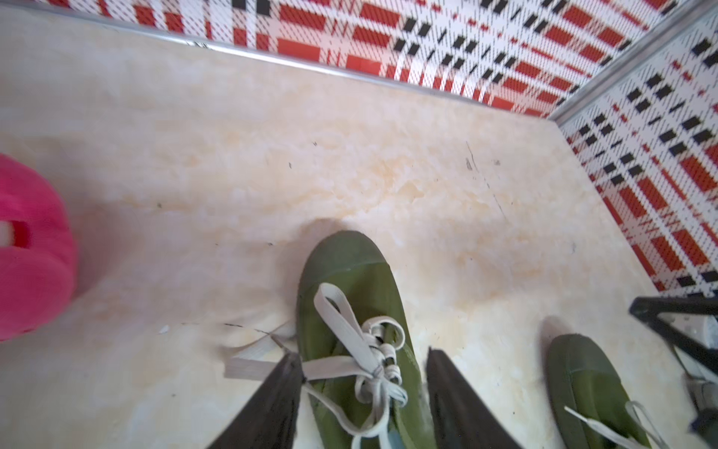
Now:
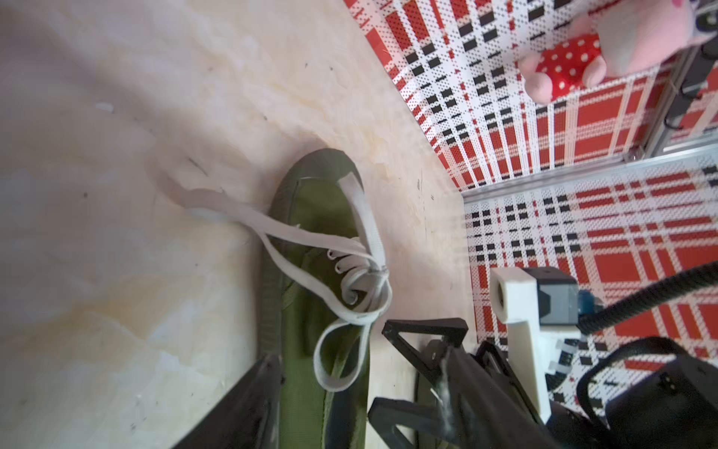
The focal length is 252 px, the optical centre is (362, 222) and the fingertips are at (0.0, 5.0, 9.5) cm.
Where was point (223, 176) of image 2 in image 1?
[254, 318]
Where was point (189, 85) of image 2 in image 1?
[206, 270]
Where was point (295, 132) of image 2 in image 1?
[299, 233]
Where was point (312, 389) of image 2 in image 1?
out of view
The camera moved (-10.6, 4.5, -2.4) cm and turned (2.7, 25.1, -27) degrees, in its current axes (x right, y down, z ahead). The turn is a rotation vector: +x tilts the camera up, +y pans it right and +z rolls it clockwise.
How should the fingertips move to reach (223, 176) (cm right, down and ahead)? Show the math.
Same point in image 1: (254, 318)
Lens distortion: small
With the camera's turn undone = (254, 318) rotated by (-2.7, -25.1, 27) degrees = (20, 256)
Shift in x = 20 − 223 = -203 px
Pixels from centre = 20 − 362 = -342 px
Depth = (focal length × move right − pixels from centre × move ahead) ÷ shift = (252 × (-10.6) − (-342) × (-2.4)) ÷ (-203) = (-2671.2 − 820.8) ÷ (-203) = -3492 ÷ (-203) = 17.2 cm
Right of the camera ≈ -9.5 cm
Down from the camera ≈ -2.9 cm
Offset = (right, down, depth) − fingertips = (-9.5, -2.9, 17.2) − (0.0, 5.0, 9.5) = (-9.5, -7.9, 7.7) cm
Between the fingers? no
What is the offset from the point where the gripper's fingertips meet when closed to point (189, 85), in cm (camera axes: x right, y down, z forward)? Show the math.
Same point in image 1: (206, 270)
Lens distortion: small
With the camera's turn undone = (206, 270) rotated by (-2.7, -25.1, 27) degrees = (-35, 157)
Shift in x = -35 − 189 = -224 px
Pixels from centre = -35 − 362 = -397 px
Depth = (focal length × move right − pixels from centre × move ahead) ÷ shift = (252 × (-10.6) − (-397) × (-2.4)) ÷ (-224) = (-2671.2 − 952.8) ÷ (-224) = -3624 ÷ (-224) = 16.2 cm
Right of the camera ≈ -11.2 cm
Down from the camera ≈ -8.3 cm
Offset = (right, down, depth) − fingertips = (-11.2, -8.3, 16.2) − (0.0, 5.0, 9.5) = (-11.2, -13.3, 6.7) cm
Between the fingers? no
